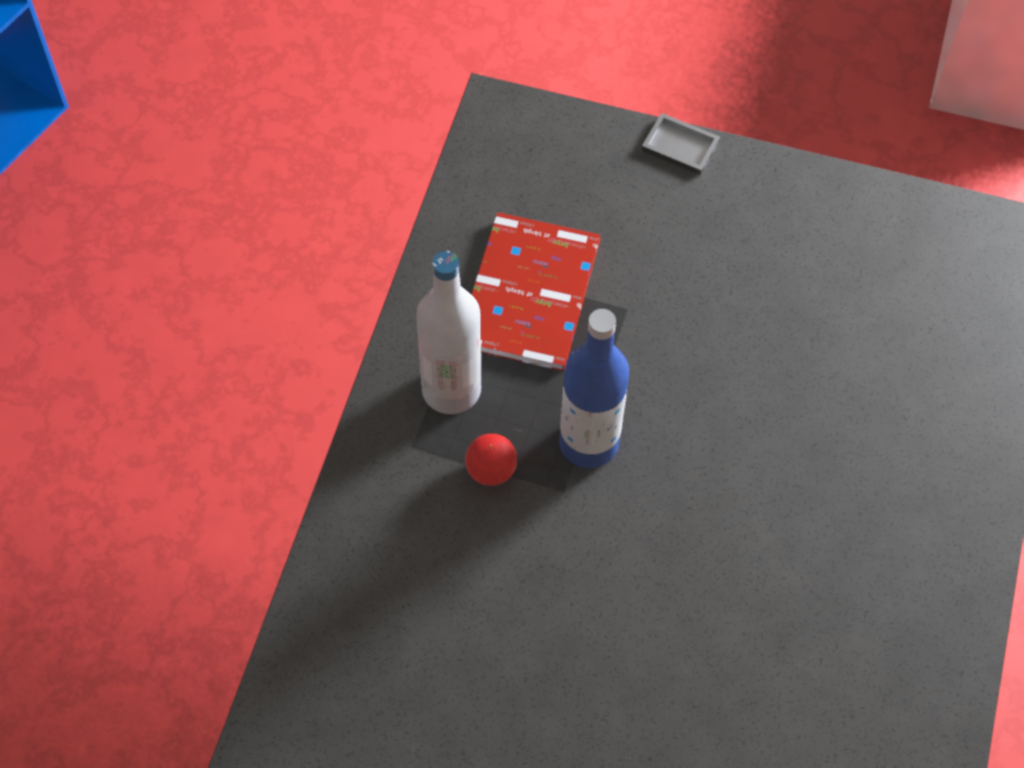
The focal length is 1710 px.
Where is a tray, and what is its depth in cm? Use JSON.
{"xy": [681, 144], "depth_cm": 240.1}
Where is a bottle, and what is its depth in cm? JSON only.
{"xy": [594, 396], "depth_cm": 199.6}
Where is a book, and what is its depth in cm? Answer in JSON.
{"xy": [533, 289], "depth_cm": 226.8}
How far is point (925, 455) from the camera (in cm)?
217.5
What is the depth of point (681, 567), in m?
2.099
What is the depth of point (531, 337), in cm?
223.3
